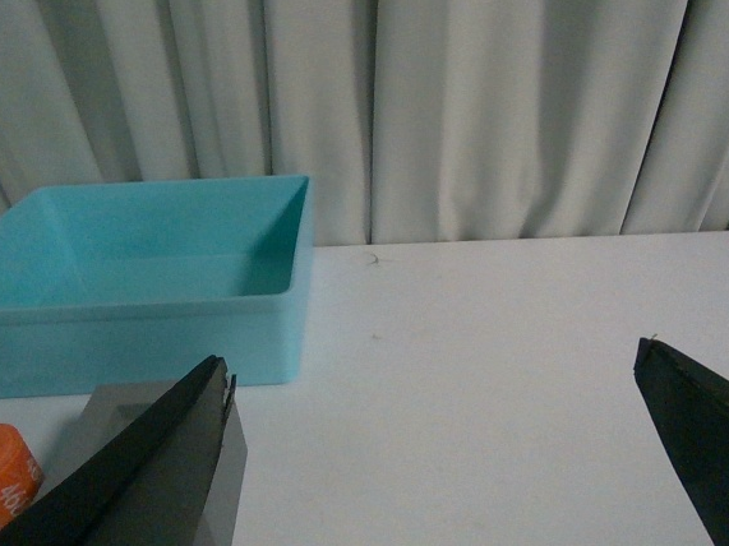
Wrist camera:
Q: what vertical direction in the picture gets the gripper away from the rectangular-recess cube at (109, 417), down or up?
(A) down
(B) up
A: (B) up
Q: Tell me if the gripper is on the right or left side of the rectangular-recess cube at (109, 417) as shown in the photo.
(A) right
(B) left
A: (A) right
